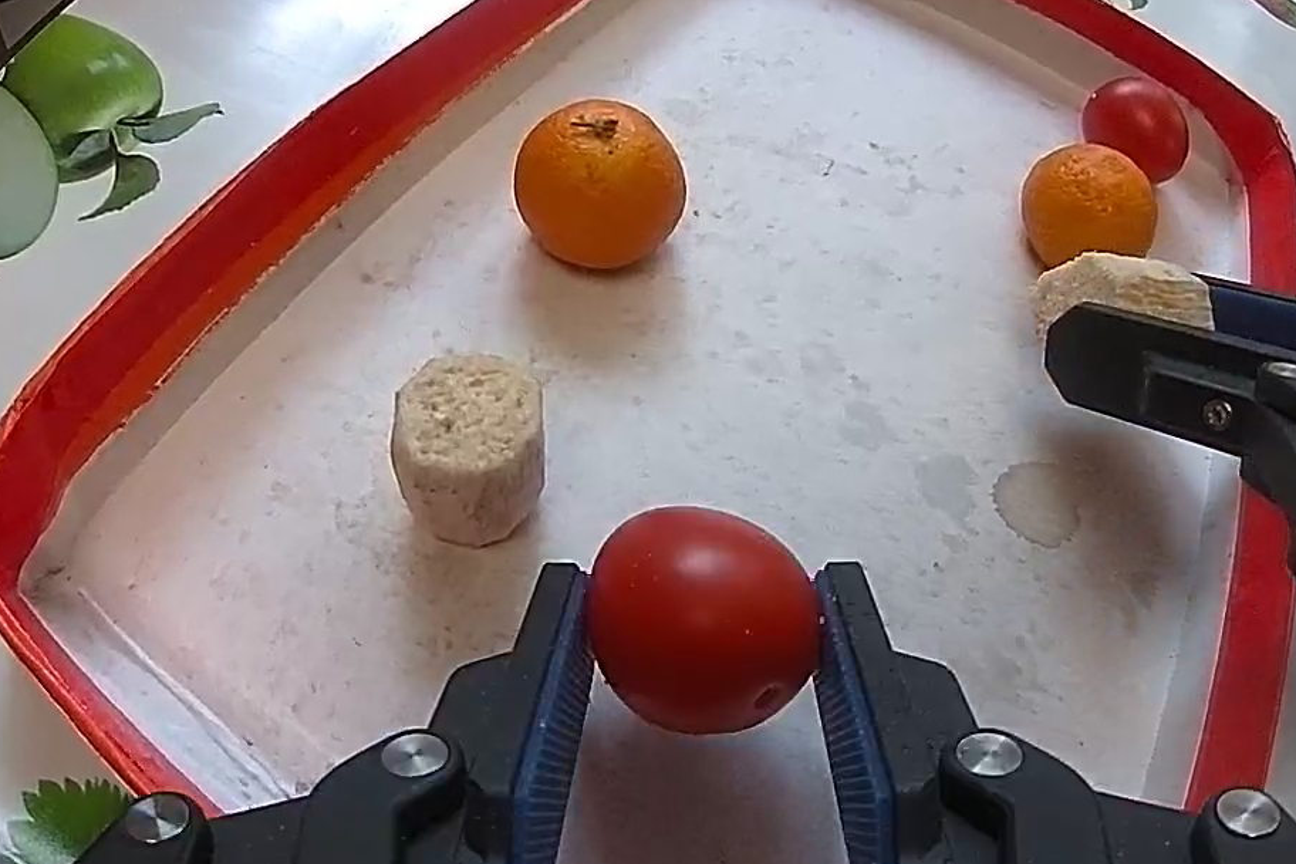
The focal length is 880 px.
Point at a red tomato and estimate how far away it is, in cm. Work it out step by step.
Location: (698, 607)
Endpoints: (586, 621), (819, 621)
Size in pixels = 819 - 586 = 233 px
Actual size ≈ 3.0 cm
Distance from the camera = focal length * actual size / size in pixels = 880 * 3.0 / 233 = 11.3 cm
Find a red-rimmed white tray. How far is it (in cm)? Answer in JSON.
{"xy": [176, 523], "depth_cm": 13.6}
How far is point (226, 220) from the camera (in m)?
0.146
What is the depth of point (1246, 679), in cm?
12.8
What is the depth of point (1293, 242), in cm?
20.0
